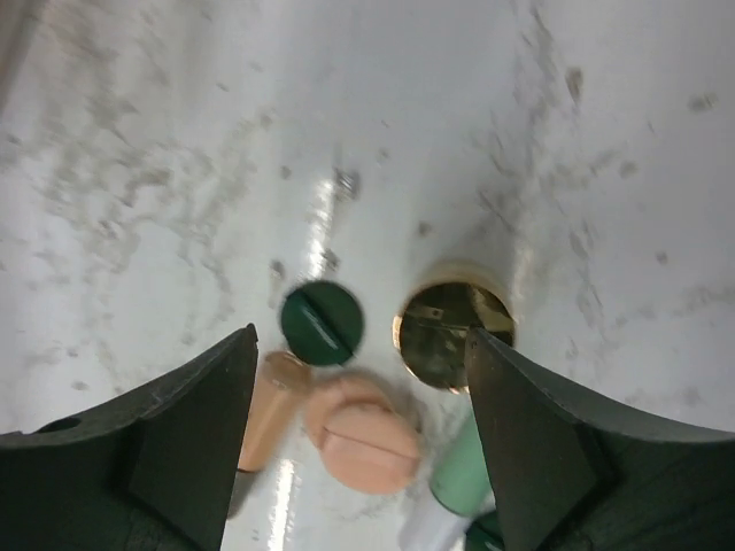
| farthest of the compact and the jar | the compact |
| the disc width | 5.0 centimetres |
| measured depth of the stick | 25.9 centimetres |
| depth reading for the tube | 24.3 centimetres |
